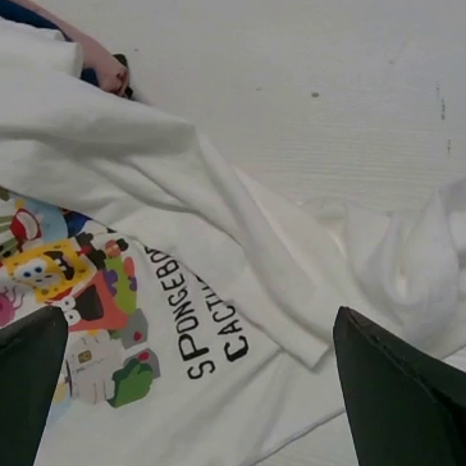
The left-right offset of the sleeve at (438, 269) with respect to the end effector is 14.7 centimetres to the right.
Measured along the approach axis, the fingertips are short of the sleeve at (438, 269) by 12.2 centimetres.
